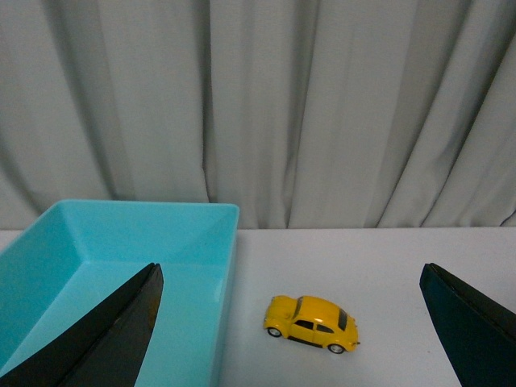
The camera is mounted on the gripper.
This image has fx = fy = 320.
Centering the tool tip on the yellow beetle toy at (311, 322) calls for a sideways translation of 1.9 inches right.
The along-axis distance from the fingertips to the yellow beetle toy at (311, 322) works out to 6.0 inches.
